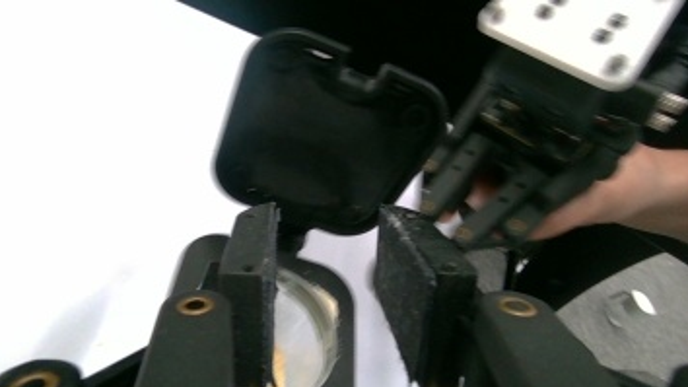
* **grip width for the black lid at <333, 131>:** 7.0 cm.
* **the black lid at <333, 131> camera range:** 14.8 cm.
